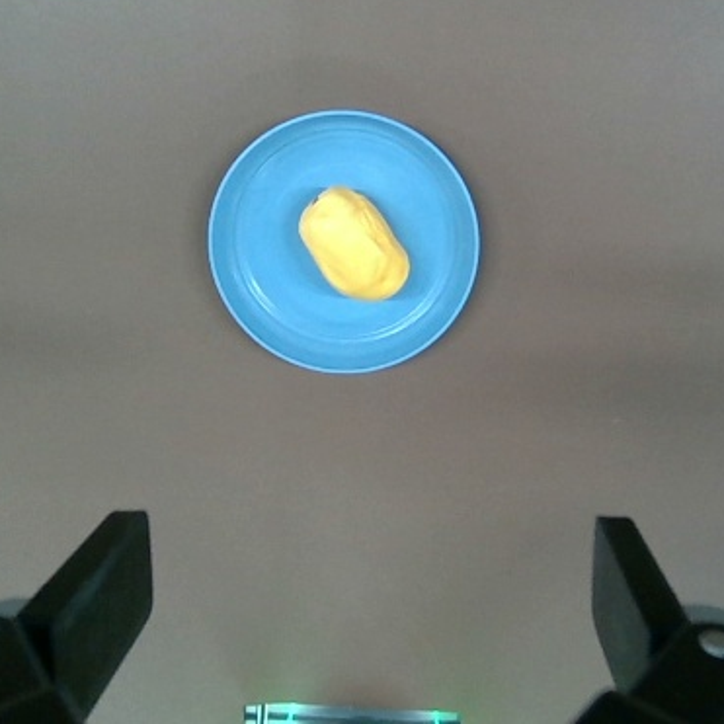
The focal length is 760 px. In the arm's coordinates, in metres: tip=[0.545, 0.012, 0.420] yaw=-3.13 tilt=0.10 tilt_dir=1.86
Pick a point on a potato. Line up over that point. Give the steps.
Potato: pixel (354, 242)
Where the gripper would land: (392, 221)
Offset right in the image ≈ -0.026 m
Offset up in the image ≈ -0.007 m
Image right, in the arm's axes = (cos(yaw), sin(yaw)) = (cos(-3.13), sin(-3.13)) = (-1.000, -0.012)
Image up, in the arm's axes = (-sin(yaw), cos(yaw)) = (0.012, -1.000)
Move = offset right × image right + offset up × image up = -0.026 × (-1.000, -0.012) + (-0.007) × (0.012, -1.000) = (0.026, 0.007) m
Target = tip + move = (0.545, 0.012) + (0.026, 0.007) = (0.571, 0.019) m
Length of the move = √(0.026² + 0.007²) = 0.027 m
Lined up to begin with (within 0.02 m)? 0.027 ≥ 0.02, so no
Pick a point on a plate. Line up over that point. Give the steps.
Plate: pixel (244, 278)
Where the gripper would land: (392, 221)
Offset right in the image ≈ -0.112 m
Offset up in the image ≈ -0.040 m
Image right, in the arm's axes = (cos(yaw), sin(yaw)) = (cos(-3.13), sin(-3.13)) = (-1.000, -0.012)
Image up, in the arm's axes = (-sin(yaw), cos(yaw)) = (0.012, -1.000)
Move = offset right × image right + offset up × image up = -0.112 × (-1.000, -0.012) + (-0.040) × (0.012, -1.000) = (0.112, 0.041) m
Target = tip + move = (0.545, 0.012) + (0.112, 0.041) = (0.657, 0.053) m
Length of the move = √(0.112² + 0.041²) = 0.119 m
Lined up to begin with (within 0.02 m)? 0.119 ≥ 0.02, so no
